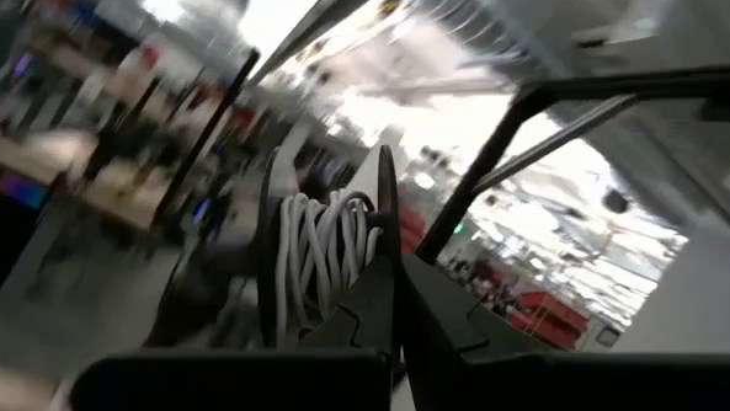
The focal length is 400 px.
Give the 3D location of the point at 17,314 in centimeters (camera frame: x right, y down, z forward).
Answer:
(-182.6, 57.3, 204.2)

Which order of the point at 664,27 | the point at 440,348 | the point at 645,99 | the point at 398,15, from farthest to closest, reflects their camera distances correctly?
the point at 398,15 > the point at 664,27 > the point at 645,99 > the point at 440,348

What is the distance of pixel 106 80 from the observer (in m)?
3.80

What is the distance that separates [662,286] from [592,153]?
4.001 feet

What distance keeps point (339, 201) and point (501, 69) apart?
3.20 meters

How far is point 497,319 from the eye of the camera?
68mm

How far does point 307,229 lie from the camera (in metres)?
0.12

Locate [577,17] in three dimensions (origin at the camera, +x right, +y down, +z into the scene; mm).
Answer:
(1390, -1227, 2601)

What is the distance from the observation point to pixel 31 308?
2.12m

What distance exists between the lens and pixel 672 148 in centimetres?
264.3

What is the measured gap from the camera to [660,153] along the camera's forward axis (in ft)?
9.05

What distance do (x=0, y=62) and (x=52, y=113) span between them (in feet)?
2.07

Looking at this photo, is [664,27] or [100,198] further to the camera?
[100,198]

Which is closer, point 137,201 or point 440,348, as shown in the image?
point 440,348

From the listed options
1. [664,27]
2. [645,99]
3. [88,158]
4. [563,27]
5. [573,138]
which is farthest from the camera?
[563,27]

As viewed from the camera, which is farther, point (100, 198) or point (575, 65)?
point (575, 65)

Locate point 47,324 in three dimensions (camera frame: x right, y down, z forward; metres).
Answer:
(-1.718, 0.643, 2.103)

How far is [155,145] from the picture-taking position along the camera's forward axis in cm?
308.3

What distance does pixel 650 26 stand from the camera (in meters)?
1.70

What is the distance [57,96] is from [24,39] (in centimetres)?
59.5

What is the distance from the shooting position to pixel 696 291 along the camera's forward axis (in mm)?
3051

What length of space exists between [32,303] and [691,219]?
186.61 inches

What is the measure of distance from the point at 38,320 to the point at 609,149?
157.93 inches
